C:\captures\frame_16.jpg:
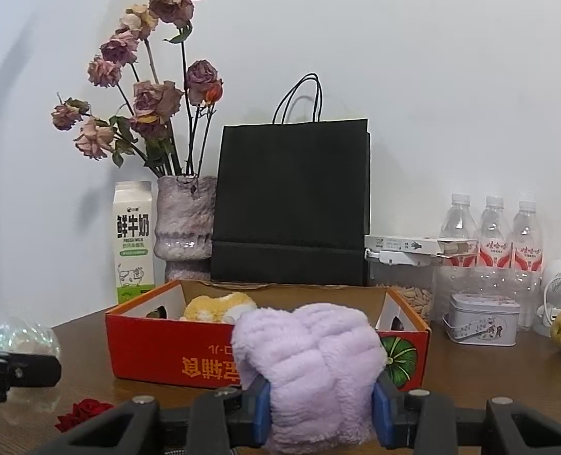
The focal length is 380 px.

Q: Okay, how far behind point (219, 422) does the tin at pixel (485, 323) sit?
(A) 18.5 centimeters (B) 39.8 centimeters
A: B
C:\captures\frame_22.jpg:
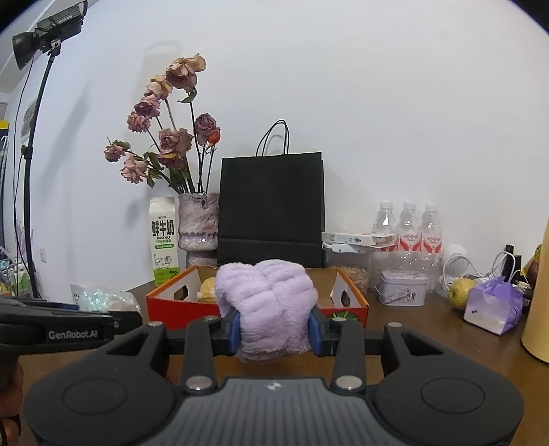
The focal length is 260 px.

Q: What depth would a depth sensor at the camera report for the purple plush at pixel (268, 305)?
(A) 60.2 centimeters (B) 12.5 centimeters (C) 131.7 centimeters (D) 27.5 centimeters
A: B
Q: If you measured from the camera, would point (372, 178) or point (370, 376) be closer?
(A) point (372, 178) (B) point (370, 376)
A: B
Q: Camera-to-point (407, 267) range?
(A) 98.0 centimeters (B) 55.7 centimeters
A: B
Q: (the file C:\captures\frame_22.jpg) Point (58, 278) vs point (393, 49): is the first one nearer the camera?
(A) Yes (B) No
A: B
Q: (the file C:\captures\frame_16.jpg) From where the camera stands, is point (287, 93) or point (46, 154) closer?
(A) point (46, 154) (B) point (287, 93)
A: B
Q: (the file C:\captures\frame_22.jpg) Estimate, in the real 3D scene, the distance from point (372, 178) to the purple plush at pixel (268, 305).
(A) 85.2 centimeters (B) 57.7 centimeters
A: B
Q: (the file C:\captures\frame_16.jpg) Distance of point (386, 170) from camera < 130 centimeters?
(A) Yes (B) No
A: A
